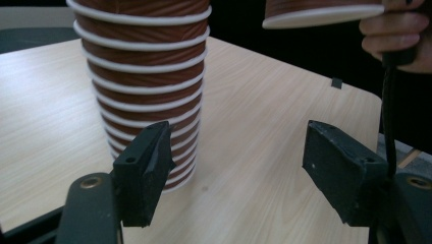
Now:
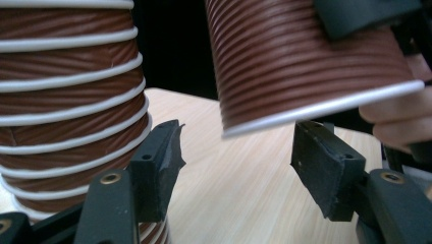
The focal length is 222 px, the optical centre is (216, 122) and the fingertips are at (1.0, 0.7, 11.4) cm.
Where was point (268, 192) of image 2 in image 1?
[277, 126]
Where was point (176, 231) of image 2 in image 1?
[200, 141]
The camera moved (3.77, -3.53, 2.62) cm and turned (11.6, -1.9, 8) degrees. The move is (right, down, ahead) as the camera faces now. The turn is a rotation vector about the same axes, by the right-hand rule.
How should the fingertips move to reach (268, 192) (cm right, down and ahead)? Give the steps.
In image 1: (277, 126)
Lens distortion: small
Corrected for the turn = (277, 126) rotated by (-11.6, 1.9, -8) degrees = (290, 162)
Disparity in y = 162 - 192 = -30 px
Pixels from centre = 162 - 122 = 40 px
Depth = (focal length * move down - pixels from centre * move ahead) / disparity = (222 * (-3.53) - 40 * 2.62) / (-30) = (-783.66 - 104.8) / (-30) = -888.46 / (-30) = 29.6 cm
Right of the camera: about 7.0 cm
Down from the camera: about 9.5 cm
From the fingertips = (right, down, depth) - fingertips = (7.0, 9.5, 29.6) - (1.0, 0.7, 11.4) = (6.0, 8.8, 18.2) cm
Between the fingers? no
